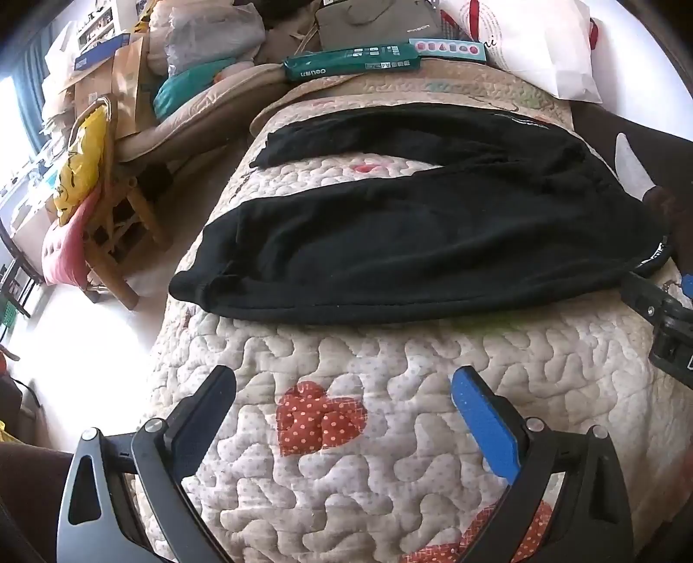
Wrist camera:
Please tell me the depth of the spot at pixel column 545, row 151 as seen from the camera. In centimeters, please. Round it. I'd estimate 26 cm.
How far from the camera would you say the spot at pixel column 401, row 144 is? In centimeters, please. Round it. It's about 27 cm away.
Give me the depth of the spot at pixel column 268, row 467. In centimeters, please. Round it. 11 cm or so.
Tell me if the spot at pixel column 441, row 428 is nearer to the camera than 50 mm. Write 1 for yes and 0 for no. 0
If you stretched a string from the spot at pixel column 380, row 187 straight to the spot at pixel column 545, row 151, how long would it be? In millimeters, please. approx 280 mm
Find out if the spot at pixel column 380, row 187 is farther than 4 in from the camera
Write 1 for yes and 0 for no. 1
